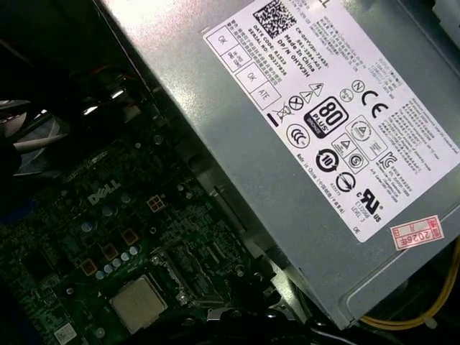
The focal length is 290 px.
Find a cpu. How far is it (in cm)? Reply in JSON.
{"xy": [139, 302], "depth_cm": 20.7}
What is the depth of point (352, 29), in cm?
8.9
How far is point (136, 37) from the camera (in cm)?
8.6
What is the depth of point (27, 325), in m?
0.204
